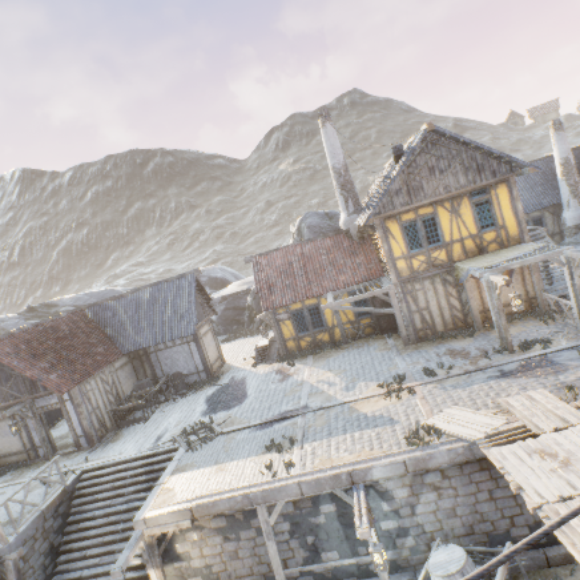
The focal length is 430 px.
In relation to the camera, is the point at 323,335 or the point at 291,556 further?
the point at 323,335

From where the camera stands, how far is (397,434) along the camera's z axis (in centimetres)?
1257

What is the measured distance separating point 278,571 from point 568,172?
91.1 feet

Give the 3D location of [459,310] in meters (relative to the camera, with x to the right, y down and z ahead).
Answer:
(7.46, 0.90, 19.11)

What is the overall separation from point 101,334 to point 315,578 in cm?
1715

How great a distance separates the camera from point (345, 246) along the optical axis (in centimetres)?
2346

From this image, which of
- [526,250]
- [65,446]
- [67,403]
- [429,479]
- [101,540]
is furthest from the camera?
[65,446]

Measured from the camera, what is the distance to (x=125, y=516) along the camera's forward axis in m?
15.0

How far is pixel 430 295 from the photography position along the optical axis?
19118 millimetres

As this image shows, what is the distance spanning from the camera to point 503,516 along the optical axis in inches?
439

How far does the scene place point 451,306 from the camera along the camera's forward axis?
1911cm

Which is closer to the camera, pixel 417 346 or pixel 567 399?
pixel 567 399

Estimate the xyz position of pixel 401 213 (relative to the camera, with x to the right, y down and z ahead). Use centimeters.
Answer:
(479, -332, 1858)

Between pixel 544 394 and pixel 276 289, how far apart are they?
13.9 m

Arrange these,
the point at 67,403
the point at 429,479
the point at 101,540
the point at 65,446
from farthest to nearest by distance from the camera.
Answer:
1. the point at 65,446
2. the point at 67,403
3. the point at 101,540
4. the point at 429,479

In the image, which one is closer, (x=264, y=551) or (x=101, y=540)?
(x=264, y=551)

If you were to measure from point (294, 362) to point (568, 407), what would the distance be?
520 inches

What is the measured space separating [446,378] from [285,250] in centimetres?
1198

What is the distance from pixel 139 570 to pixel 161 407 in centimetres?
858

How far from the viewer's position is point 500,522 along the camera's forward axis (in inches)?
439

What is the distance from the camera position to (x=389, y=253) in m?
19.0

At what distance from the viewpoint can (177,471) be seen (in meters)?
14.4

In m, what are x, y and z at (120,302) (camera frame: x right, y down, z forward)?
(-10.02, 0.74, 24.74)
